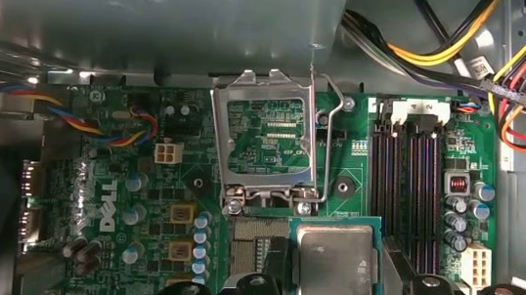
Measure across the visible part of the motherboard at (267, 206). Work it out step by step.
Real size ≈ 23.8 cm
Opposite edges: (27, 210), (493, 204)
Size in the image = √((493 - 27)² + (210 - 204)²) = 466 px
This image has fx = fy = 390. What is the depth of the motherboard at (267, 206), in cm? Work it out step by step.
Depth = focal length × real size / size in the image = 390 × 23.8 / 466 = 19.9 cm
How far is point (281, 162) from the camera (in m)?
0.202
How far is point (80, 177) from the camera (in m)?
0.199
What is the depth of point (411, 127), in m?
0.193
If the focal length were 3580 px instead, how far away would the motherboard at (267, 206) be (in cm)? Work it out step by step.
Depth = focal length × real size / size in the image = 3580 × 23.8 / 466 = 182.8 cm
